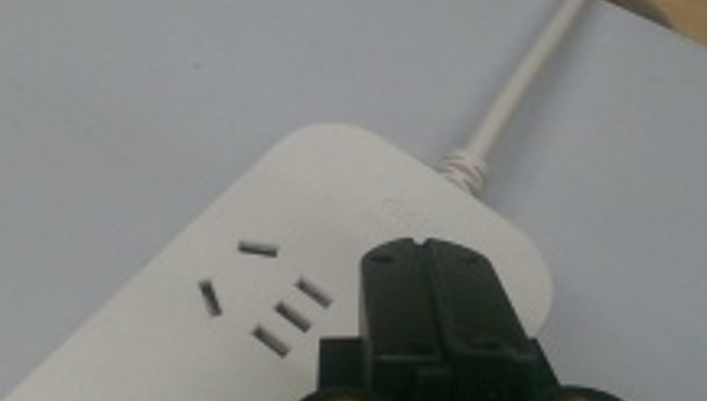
distance camera the surface at x=571, y=210
Report lengths in cm. Round it. Leave out the unit.
19
If I'm looking through this camera, how far away is the surface at x=53, y=99 in cm? Round it. Leave out the unit.
19
How far does the surface at x=392, y=8 lie from the point of view of this shot in cm? Round it. Leave out the unit.
23
Relative to the camera, is the surface at x=607, y=213 nearer than the surface at x=272, y=190? Reply YES or NO.
NO
What depth would a depth sensor at the camera report for the surface at x=27, y=190 in cm? Round it. Leave out the unit.
17
